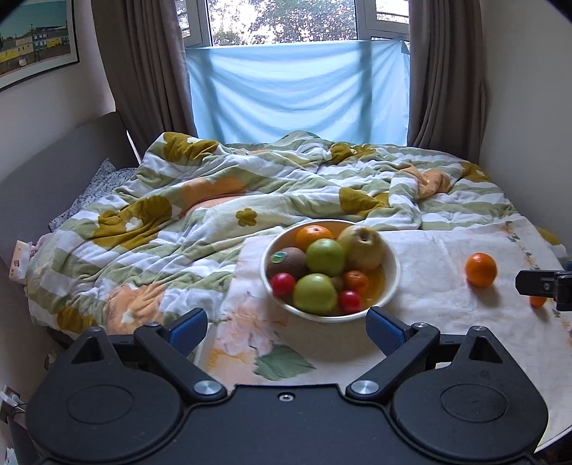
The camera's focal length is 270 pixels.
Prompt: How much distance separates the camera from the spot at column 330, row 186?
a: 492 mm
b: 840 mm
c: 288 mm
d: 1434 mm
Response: b

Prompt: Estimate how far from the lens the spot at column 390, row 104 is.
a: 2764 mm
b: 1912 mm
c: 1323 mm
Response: c

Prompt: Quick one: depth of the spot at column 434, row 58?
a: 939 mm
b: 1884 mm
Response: a

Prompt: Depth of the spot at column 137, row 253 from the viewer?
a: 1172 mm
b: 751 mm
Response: b

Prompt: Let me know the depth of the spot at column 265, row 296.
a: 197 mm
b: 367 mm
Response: b

